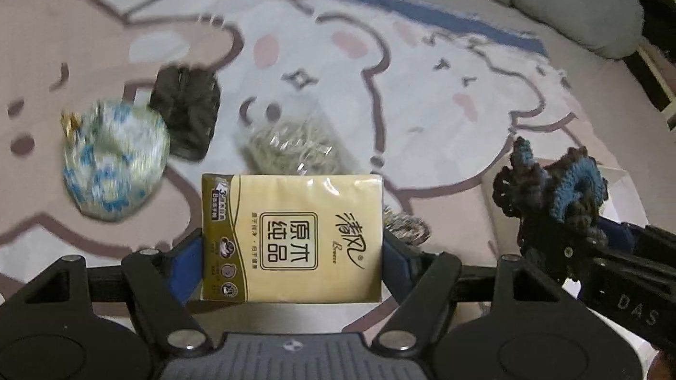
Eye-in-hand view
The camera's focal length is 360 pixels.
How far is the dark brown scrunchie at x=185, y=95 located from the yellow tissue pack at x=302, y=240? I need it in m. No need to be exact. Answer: 0.19 metres
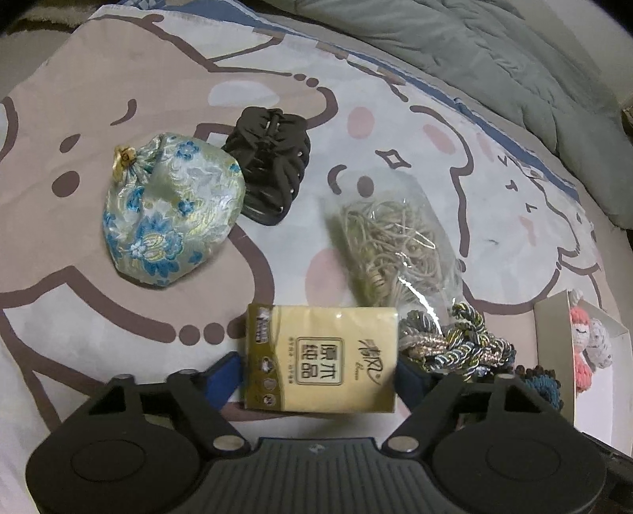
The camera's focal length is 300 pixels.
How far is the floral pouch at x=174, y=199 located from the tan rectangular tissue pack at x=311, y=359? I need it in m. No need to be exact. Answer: 0.11 metres
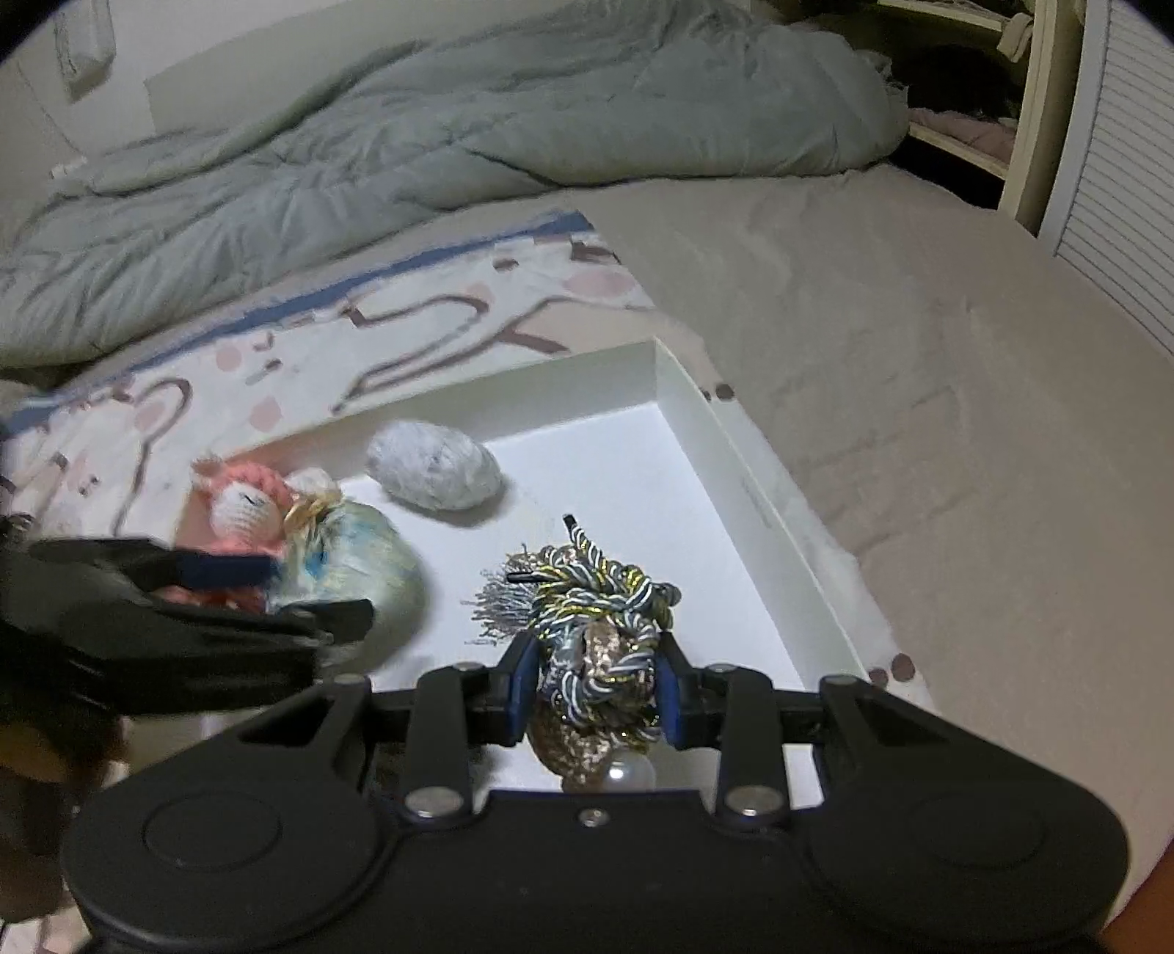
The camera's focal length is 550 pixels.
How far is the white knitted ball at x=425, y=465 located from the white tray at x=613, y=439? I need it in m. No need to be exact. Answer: 0.12 metres
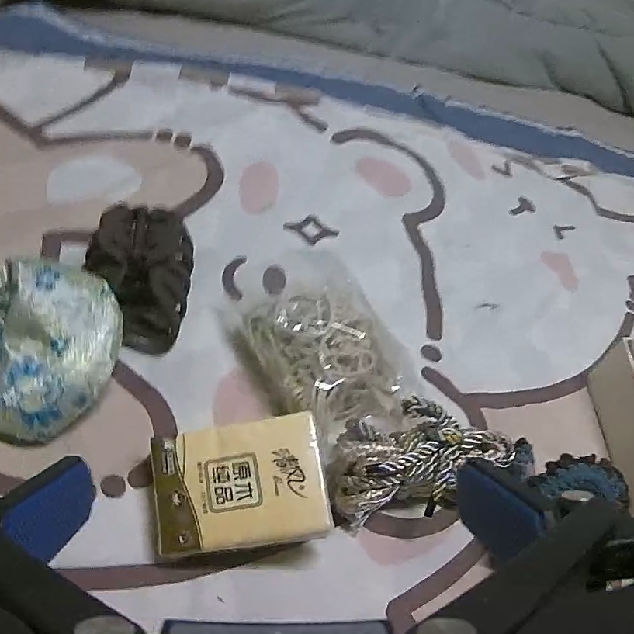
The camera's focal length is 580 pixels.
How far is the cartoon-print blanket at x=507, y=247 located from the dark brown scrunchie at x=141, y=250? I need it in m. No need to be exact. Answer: 0.30 metres
